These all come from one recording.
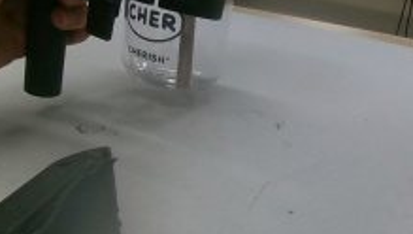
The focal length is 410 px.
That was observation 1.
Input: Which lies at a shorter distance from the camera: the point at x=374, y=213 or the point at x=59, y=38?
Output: point at x=374, y=213
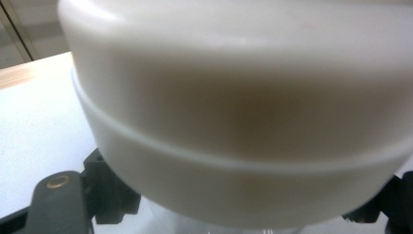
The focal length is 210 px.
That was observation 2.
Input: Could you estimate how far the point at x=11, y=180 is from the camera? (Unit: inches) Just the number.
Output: 5.3
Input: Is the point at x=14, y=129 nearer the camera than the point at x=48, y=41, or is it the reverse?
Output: point at x=14, y=129
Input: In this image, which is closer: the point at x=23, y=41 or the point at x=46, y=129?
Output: point at x=46, y=129
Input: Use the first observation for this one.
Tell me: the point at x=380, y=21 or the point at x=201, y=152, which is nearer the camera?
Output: point at x=201, y=152
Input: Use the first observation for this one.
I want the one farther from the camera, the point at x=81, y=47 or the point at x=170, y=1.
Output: point at x=81, y=47
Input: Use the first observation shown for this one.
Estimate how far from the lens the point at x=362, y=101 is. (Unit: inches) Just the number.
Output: 11.8
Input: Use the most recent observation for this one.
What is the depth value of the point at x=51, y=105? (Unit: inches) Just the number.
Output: 7.5
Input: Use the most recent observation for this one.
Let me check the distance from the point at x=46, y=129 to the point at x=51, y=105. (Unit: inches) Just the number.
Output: 1.3
